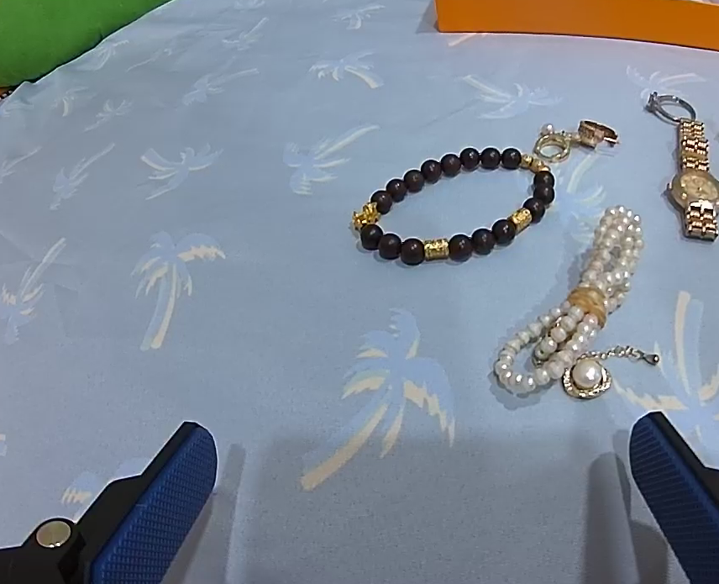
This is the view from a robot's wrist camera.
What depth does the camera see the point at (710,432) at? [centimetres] 11.0cm
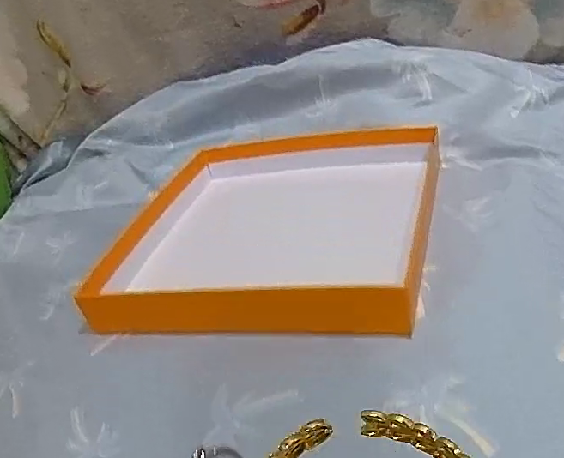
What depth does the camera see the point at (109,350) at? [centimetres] 30.9cm
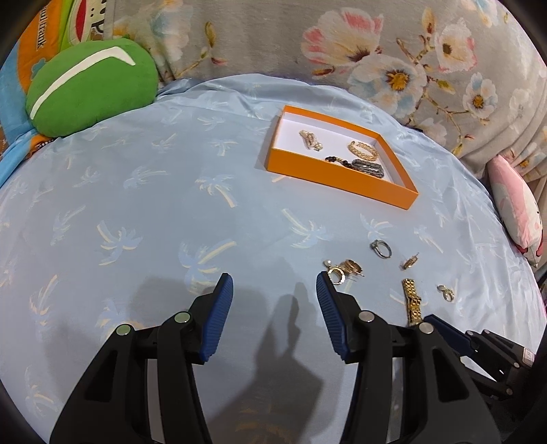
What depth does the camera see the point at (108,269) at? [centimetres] 11.9cm
